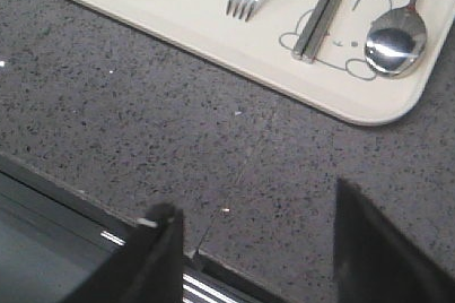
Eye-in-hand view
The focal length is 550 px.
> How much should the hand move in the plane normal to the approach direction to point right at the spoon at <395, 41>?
Right by 8.7 centimeters, then down by 2.5 centimeters.
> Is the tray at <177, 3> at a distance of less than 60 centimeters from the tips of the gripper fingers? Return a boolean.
True
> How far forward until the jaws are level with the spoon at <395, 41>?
24.3 centimeters.
